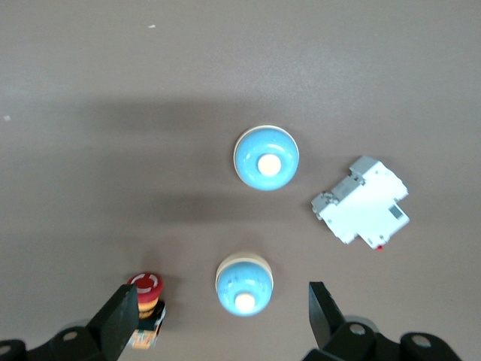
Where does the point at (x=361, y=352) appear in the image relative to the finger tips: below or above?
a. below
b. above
a
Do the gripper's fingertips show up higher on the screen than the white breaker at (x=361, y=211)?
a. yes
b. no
b
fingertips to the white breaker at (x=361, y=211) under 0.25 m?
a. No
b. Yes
b
